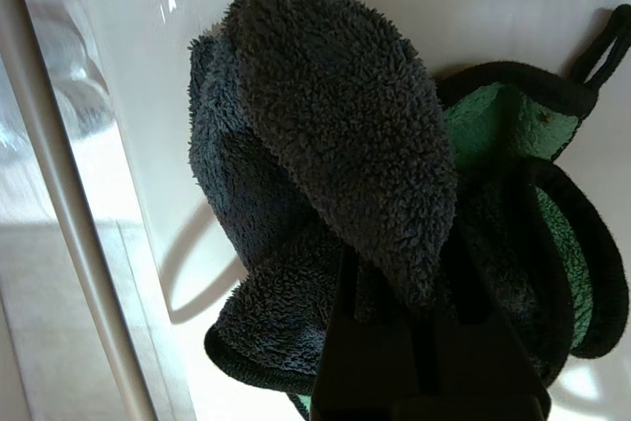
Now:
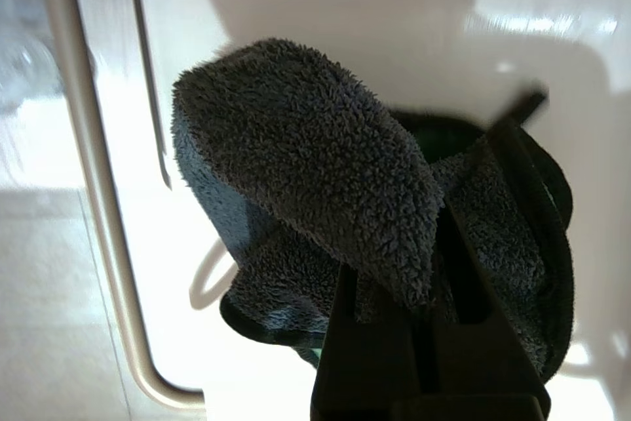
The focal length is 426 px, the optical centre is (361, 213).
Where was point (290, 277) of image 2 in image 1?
moved
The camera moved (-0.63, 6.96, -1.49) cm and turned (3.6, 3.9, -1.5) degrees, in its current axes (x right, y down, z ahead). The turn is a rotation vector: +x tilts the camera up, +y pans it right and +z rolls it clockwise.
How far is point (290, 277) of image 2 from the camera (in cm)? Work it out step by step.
Same point in image 1: it moved, so can't triangulate
Depth ~ 12.0 cm
